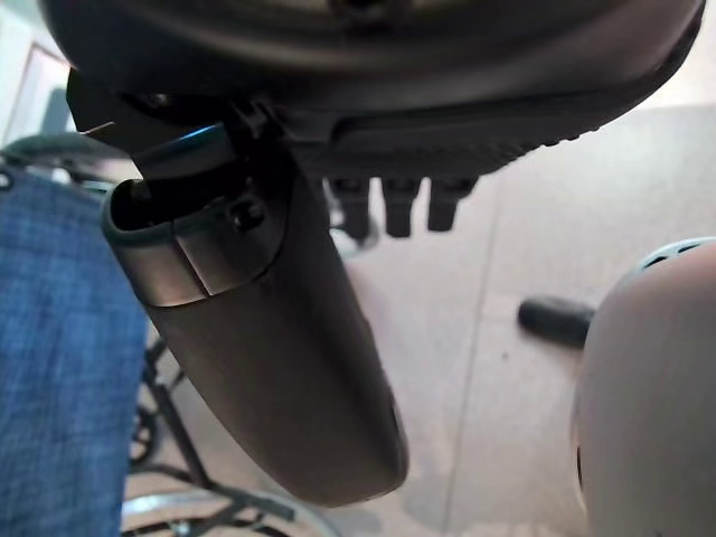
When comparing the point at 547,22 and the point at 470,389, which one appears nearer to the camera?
the point at 547,22

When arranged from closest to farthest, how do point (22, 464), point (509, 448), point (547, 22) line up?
point (547, 22) → point (22, 464) → point (509, 448)

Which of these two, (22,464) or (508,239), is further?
(508,239)

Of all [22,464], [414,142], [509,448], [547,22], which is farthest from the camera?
[509,448]

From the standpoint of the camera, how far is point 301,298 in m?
0.062

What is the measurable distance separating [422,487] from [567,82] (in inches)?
26.35

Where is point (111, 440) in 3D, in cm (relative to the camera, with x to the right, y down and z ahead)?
(-24.8, 16.1, 33.9)

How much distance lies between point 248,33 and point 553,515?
670 mm

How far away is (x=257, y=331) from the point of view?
2.43 inches

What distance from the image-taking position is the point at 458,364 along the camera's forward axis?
1.940 feet

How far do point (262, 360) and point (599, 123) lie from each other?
0.241 feet

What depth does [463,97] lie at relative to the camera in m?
0.052

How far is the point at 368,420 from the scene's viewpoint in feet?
0.239

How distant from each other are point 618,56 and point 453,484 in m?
0.654

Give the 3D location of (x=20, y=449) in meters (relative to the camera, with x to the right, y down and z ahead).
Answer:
(-0.279, 0.140, 0.274)

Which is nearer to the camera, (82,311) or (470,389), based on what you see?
(82,311)

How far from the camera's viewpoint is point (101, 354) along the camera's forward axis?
0.333 metres

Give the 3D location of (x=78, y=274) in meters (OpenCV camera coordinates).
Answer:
(-0.262, -0.005, 0.317)

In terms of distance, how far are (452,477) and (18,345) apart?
0.599 meters

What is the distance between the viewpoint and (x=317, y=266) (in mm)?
64

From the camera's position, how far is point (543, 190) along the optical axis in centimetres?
55.3

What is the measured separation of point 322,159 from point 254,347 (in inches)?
1.64

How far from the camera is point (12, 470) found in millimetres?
269
